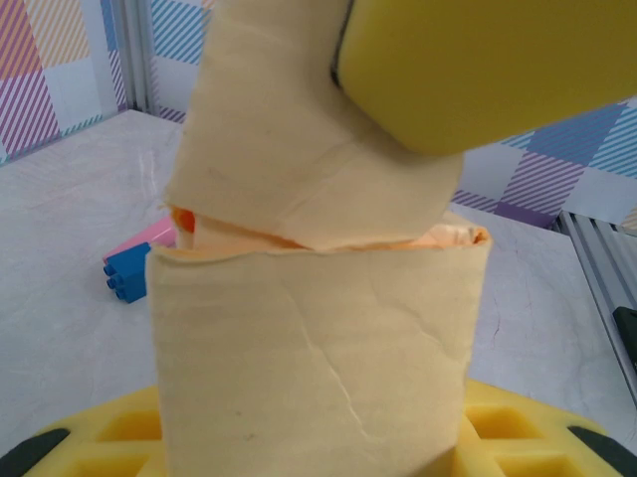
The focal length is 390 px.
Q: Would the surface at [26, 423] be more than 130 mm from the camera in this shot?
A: Yes
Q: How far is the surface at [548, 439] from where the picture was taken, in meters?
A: The depth is 0.058 m.
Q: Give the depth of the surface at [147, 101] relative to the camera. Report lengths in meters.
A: Close to 0.696 m.
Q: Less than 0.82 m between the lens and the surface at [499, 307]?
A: Yes
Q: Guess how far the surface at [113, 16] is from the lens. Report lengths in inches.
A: 23.9 in.
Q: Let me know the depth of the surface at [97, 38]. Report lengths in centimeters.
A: Roughly 59.3 cm.
